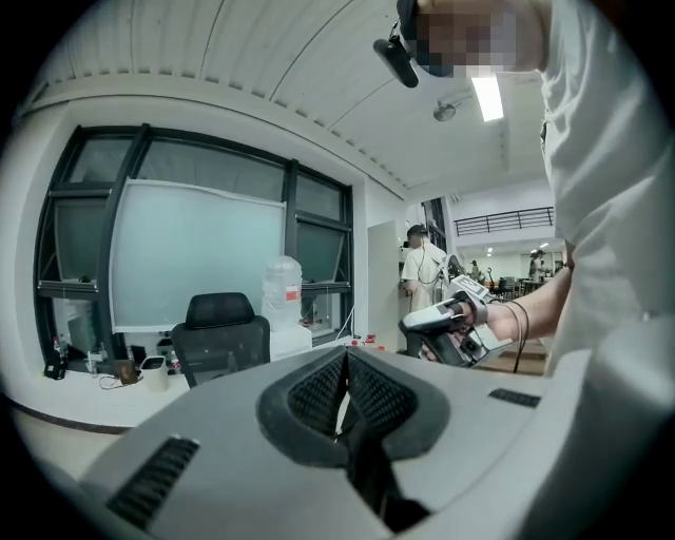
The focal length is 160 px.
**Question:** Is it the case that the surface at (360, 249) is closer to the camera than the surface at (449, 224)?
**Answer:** Yes

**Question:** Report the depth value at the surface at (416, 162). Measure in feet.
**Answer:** 6.6ft

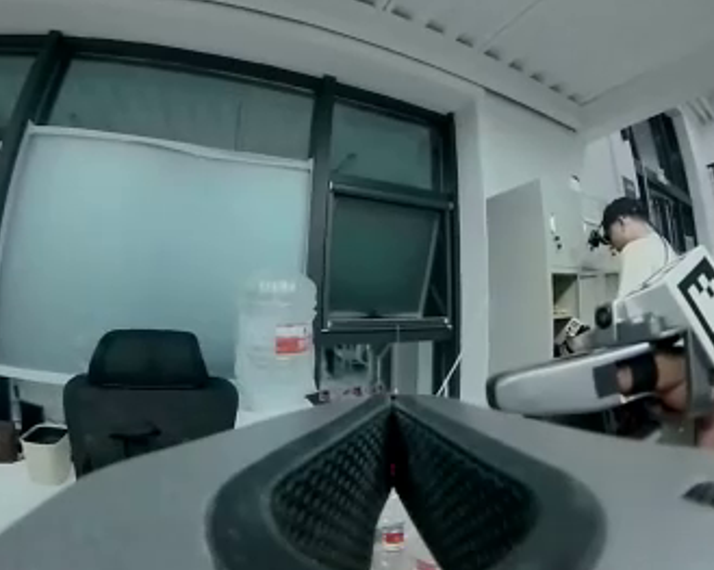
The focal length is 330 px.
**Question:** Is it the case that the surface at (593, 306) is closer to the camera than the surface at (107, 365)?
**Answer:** No

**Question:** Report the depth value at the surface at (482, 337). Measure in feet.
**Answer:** 5.9ft

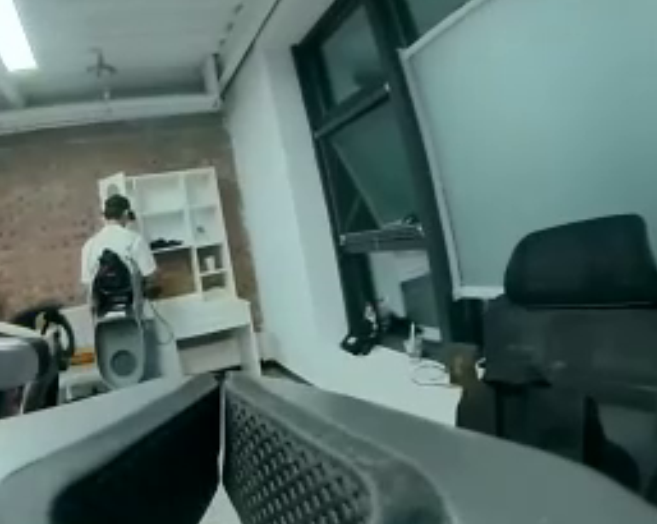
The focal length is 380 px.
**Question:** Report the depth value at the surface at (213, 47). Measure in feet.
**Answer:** 9.4ft

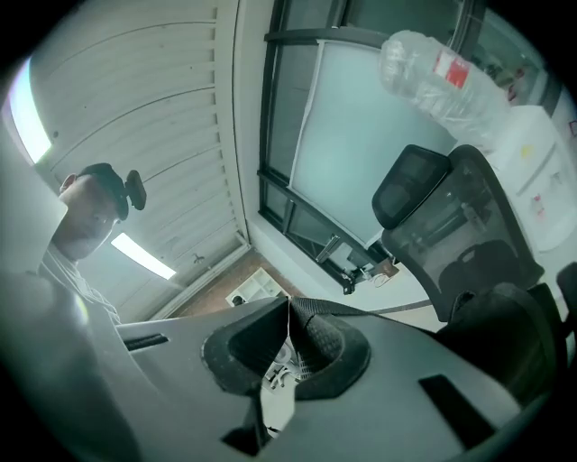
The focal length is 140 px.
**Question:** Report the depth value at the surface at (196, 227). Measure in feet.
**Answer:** 6.9ft

